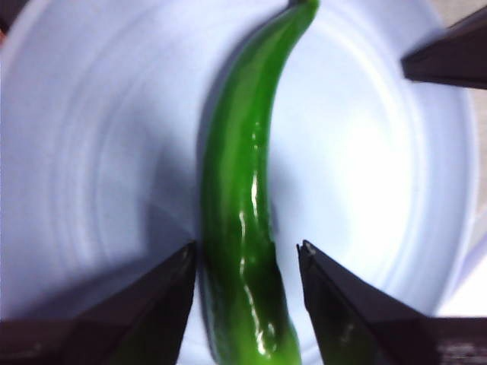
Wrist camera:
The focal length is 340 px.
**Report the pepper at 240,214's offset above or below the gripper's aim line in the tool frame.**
About 0.8 inches up.

